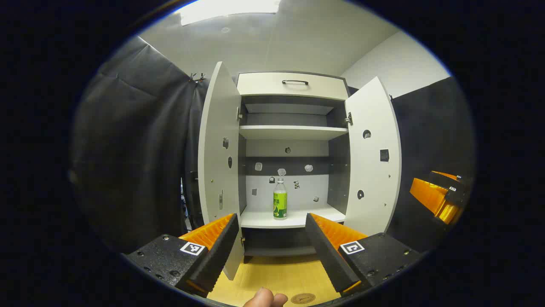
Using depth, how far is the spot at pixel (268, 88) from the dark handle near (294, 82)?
4.7 inches.
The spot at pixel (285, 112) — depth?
29.0 inches.
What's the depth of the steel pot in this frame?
There isn't a steel pot in this view.
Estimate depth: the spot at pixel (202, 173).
9.4 inches.
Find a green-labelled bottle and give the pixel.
(279, 201)
